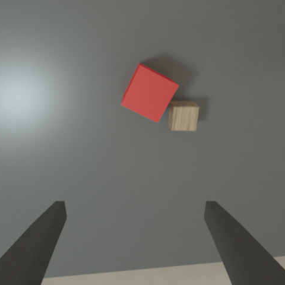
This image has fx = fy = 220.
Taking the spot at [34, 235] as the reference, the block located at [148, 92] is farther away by 21.0 centimeters.
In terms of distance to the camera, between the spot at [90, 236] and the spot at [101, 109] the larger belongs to the spot at [90, 236].
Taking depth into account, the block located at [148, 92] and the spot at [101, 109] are 10.1 centimeters apart.
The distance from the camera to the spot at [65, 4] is 30.1 centimeters.
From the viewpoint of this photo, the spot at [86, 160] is 39.9 centimeters away.
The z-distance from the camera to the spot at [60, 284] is 66.0 centimeters.
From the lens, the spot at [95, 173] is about 41.1 centimeters away.
